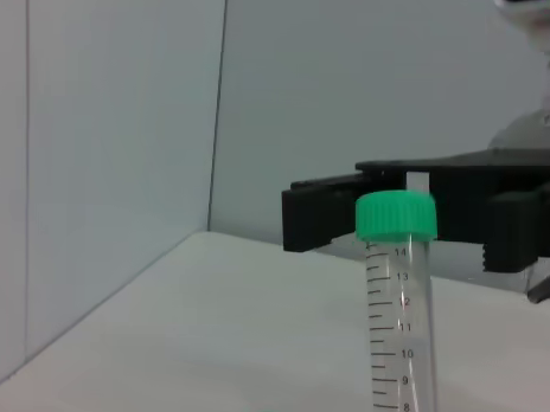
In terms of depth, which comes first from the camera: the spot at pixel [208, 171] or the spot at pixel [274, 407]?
Should be the spot at pixel [274, 407].
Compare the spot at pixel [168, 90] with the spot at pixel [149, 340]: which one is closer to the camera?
Going with the spot at pixel [149, 340].
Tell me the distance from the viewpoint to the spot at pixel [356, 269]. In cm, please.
Around 83.0 centimetres.
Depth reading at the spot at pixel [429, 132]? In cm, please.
79.9 centimetres or so.
